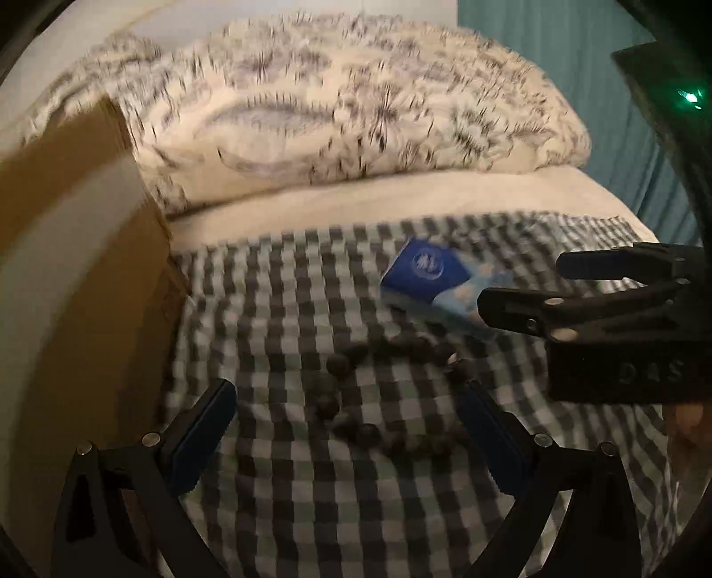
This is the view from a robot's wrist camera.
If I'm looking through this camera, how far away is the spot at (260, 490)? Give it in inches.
3.9 in
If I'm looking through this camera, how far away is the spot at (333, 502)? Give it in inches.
3.7 in
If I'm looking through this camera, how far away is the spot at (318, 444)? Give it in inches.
4.4 in
